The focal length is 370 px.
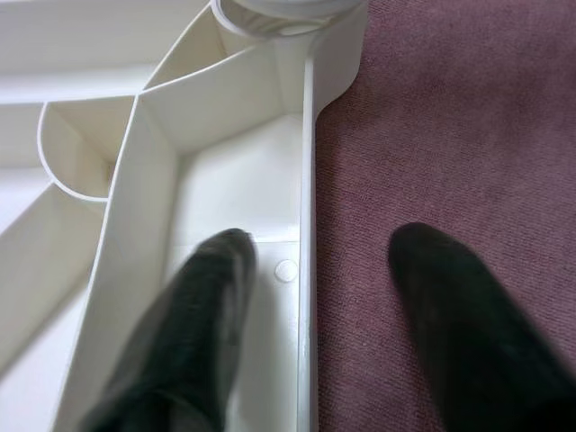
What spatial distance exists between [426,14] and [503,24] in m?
0.033

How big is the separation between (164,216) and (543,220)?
131mm

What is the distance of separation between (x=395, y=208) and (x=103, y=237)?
0.093 meters

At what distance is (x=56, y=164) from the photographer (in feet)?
0.432

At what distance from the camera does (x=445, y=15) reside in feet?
0.545

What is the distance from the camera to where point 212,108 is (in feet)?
0.446

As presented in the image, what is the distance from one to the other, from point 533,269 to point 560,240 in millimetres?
14

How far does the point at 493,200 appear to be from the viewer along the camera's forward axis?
12.6cm

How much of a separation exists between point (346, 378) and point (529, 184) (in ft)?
0.299

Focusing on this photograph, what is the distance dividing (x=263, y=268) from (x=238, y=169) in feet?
0.145

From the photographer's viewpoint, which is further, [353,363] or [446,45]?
[446,45]

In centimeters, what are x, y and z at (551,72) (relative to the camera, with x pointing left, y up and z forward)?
(-10.4, 5.9, 14.6)

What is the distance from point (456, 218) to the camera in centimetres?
12.4

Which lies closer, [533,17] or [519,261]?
[519,261]

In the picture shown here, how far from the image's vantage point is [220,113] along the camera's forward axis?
0.139 meters

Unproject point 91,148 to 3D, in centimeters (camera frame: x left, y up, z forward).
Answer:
(8.1, 2.8, 14.7)

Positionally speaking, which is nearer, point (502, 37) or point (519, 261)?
point (519, 261)

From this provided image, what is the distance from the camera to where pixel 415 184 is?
0.132m

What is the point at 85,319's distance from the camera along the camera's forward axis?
88mm

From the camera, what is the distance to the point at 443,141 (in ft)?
0.455

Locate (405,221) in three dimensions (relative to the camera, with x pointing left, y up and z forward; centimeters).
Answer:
(-3.9, -0.1, 12.6)
